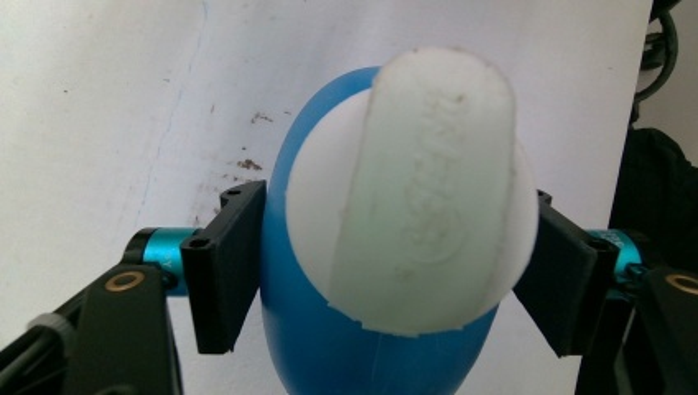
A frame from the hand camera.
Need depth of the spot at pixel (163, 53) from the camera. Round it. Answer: ~0.25 m
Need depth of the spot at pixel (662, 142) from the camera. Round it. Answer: ~0.36 m
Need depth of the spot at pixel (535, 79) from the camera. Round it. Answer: ~0.24 m
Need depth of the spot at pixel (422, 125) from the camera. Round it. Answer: ~0.06 m
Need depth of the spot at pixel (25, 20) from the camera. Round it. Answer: ~0.26 m
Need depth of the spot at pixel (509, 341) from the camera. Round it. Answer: ~0.22 m
